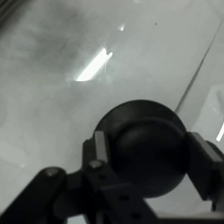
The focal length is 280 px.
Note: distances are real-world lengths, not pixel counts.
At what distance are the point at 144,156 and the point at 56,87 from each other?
0.291 ft

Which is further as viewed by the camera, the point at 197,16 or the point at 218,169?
the point at 197,16

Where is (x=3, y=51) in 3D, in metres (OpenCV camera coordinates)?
(-0.077, -0.044, 0.199)

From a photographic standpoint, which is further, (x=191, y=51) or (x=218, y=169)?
(x=191, y=51)

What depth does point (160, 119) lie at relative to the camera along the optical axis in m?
0.160

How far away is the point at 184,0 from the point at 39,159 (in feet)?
0.507

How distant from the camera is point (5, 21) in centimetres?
19.6

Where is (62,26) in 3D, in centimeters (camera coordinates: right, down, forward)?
(-3.5, -6.0, 19.8)

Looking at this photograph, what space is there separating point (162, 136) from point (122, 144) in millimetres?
22

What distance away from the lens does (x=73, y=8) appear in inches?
7.75

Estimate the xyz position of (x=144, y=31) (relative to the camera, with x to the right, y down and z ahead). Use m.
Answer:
(0.022, -0.056, 0.201)

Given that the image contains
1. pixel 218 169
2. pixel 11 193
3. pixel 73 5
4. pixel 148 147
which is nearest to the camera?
pixel 218 169

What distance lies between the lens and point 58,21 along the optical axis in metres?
0.198

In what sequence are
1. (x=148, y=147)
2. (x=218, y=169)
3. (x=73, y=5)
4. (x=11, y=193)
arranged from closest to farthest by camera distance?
(x=218, y=169) < (x=148, y=147) < (x=73, y=5) < (x=11, y=193)

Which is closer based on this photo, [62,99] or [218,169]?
[218,169]

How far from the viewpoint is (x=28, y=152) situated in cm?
21.2

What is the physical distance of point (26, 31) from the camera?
19.8cm

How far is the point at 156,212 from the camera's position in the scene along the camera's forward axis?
0.708ft

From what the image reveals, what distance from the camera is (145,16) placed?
20.0 cm

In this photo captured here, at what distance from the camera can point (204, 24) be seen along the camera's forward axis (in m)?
0.203

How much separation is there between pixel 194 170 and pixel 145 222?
0.078 metres

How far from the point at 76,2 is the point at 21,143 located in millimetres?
110

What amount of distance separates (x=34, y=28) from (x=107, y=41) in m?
0.052
